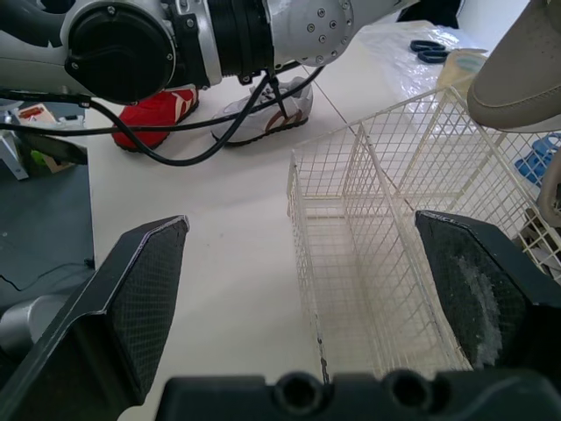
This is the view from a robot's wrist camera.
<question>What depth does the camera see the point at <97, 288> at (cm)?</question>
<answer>Approximately 6.2cm</answer>
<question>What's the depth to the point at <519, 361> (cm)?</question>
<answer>Approximately 6.1cm</answer>
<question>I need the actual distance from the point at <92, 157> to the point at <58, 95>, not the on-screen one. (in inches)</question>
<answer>Approximately 9.5in</answer>
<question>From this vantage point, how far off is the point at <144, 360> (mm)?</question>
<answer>Approximately 69mm</answer>
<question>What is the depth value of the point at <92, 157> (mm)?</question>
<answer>Approximately 465mm</answer>
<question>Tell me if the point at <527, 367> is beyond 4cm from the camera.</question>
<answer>Yes</answer>
